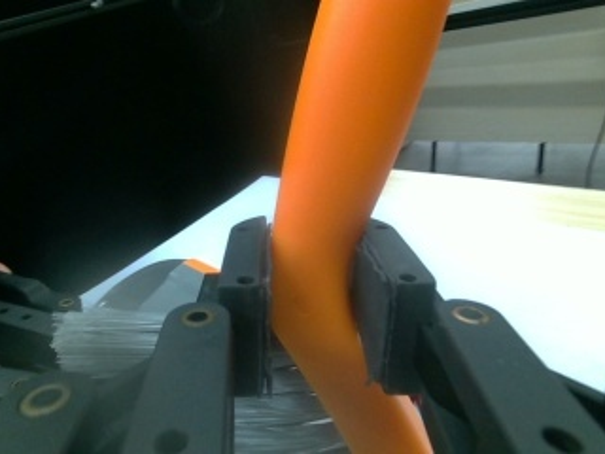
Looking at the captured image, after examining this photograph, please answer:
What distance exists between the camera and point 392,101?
7.7 centimetres

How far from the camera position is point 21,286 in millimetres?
147

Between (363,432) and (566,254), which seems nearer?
(363,432)

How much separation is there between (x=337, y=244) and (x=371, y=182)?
0.046 feet

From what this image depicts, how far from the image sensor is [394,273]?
0.246 feet

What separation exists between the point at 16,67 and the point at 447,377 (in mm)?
941

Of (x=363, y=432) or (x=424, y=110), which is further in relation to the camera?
(x=424, y=110)

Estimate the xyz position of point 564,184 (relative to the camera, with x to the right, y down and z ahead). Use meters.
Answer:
(0.912, -0.150, 1.502)

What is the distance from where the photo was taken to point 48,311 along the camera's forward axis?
0.466 feet

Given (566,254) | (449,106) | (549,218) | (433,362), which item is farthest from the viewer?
(449,106)

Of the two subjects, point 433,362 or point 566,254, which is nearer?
point 433,362

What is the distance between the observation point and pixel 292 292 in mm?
87

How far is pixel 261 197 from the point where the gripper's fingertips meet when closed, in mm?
453

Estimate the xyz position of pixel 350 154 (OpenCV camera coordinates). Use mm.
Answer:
(9, -14, 77)

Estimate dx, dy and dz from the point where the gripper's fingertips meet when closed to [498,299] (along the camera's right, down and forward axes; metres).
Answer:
(0.141, 0.046, 0.196)

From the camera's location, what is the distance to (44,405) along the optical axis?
4.7cm

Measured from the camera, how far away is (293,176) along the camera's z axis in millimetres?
81

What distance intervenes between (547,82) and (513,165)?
20.78 inches

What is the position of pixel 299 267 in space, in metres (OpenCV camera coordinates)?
(-0.001, 0.008, 0.084)

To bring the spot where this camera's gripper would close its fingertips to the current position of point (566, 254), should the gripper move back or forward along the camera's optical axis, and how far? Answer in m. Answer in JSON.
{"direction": "forward", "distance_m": 0.219}

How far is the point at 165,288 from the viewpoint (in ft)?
1.386

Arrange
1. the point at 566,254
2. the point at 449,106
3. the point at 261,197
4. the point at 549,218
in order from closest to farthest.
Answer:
the point at 566,254 < the point at 549,218 < the point at 261,197 < the point at 449,106

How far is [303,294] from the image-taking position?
8.7 cm

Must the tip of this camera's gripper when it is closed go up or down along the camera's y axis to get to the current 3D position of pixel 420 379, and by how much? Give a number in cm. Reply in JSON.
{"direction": "down", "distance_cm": 2.1}

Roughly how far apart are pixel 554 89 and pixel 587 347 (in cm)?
121.9

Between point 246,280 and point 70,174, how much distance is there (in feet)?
2.858

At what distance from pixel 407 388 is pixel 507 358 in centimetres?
2.3
